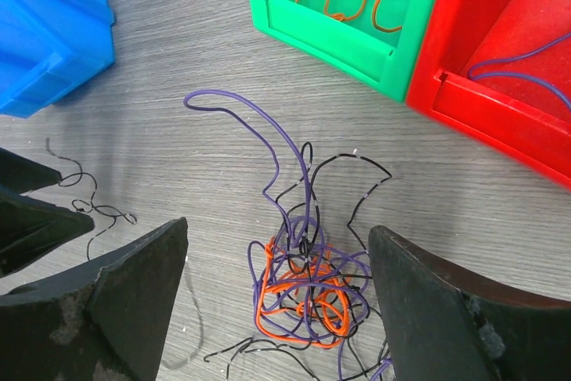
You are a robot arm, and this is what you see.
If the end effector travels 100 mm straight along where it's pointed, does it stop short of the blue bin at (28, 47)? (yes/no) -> yes
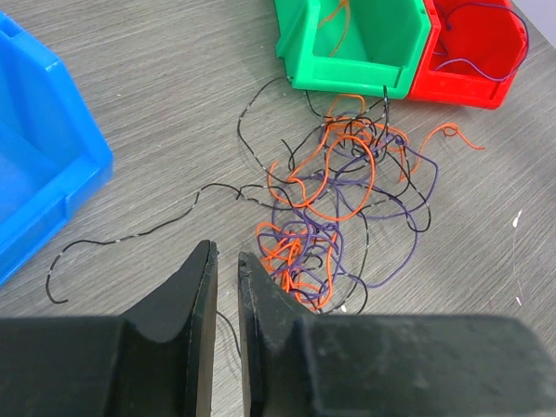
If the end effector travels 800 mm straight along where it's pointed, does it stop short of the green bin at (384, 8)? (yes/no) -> no
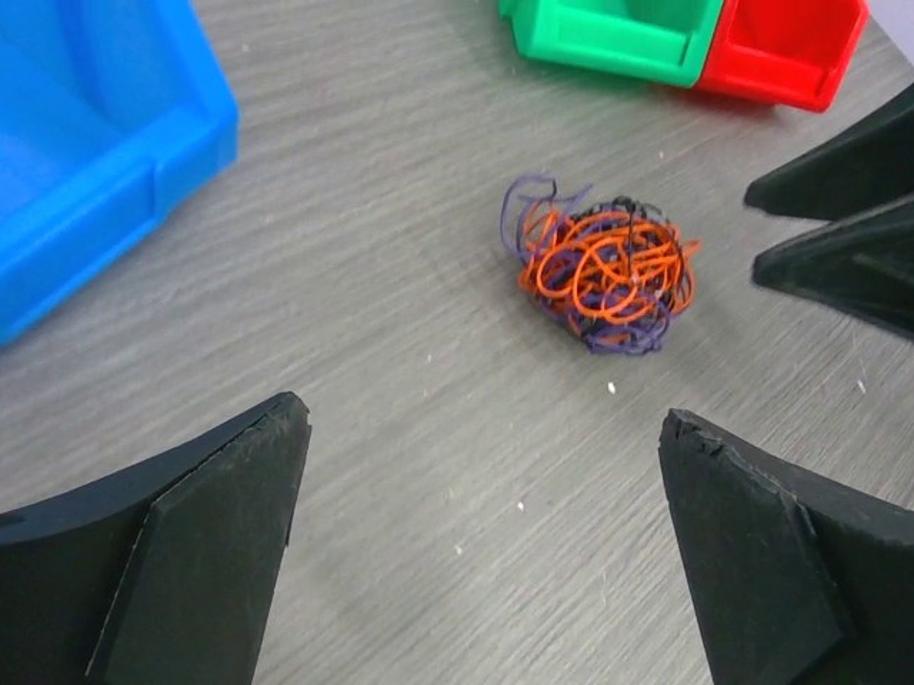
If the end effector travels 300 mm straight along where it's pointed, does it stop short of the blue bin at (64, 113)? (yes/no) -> no
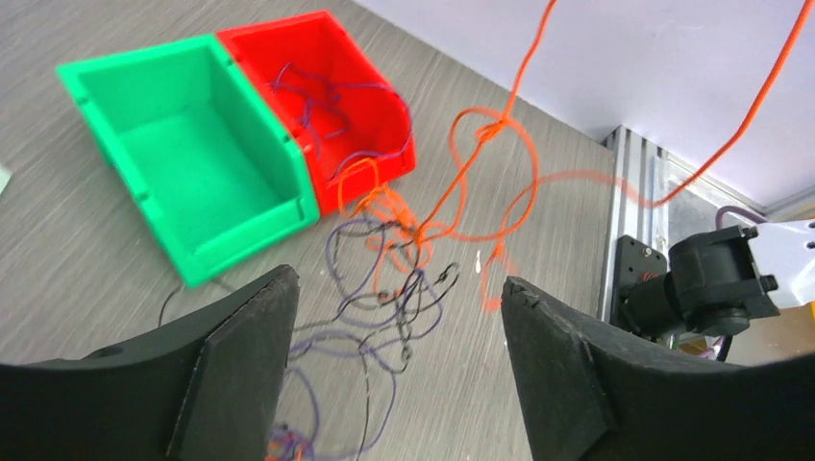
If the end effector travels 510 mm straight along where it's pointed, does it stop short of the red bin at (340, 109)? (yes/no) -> no
